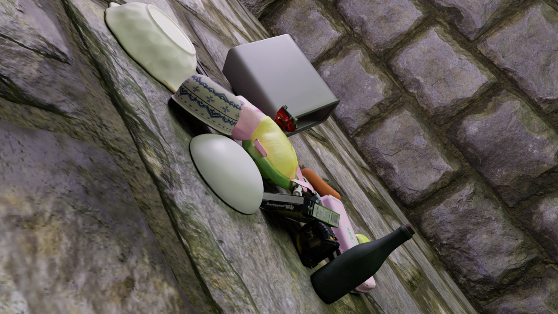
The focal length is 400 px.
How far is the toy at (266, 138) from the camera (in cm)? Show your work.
Opposite edges: (237, 96), (312, 192)
Physical size ≈ 23.2 cm
Size in the image = √((312 - 237)² + (192 - 96)²) = 122 px
Depth = focal length · physical size / size in the image = 400 · 23.2 / 122 = 76.1 cm
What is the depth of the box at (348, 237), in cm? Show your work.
Opposite edges: (332, 195), (364, 292)
Physical size ≈ 20.7 cm
Size in the image = √((364 - 332)² + (292 - 195)²) = 102 px
Depth = focal length · physical size / size in the image = 400 · 20.7 / 102 = 81.2 cm
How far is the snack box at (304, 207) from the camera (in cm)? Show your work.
Opposite edges: (261, 202), (339, 215)
Physical size ≈ 13.9 cm
Size in the image = √((339 - 261)² + (215 - 202)²) = 79 px
Depth = focal length · physical size / size in the image = 400 · 13.9 / 79 = 70.4 cm
